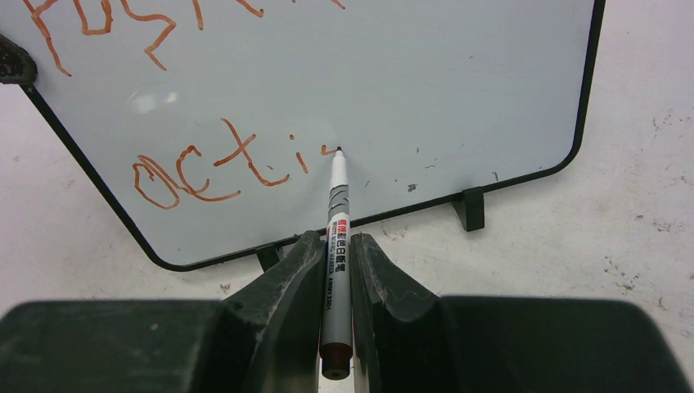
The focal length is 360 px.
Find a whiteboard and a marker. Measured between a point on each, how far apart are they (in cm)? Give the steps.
Whiteboard: at (215, 90), depth ≈ 18.6 cm
Marker: at (335, 327), depth ≈ 10.3 cm
Difference across the image ≈ 11.4 cm
Depth difference = 18.6 - 10.3 = 8.3 cm
Distance = √(difference across the image² + depth difference²) = √(11.4² + 8.3²) = 14.1 cm
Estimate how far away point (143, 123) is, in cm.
19.2
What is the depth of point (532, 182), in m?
0.267
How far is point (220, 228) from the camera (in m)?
0.235
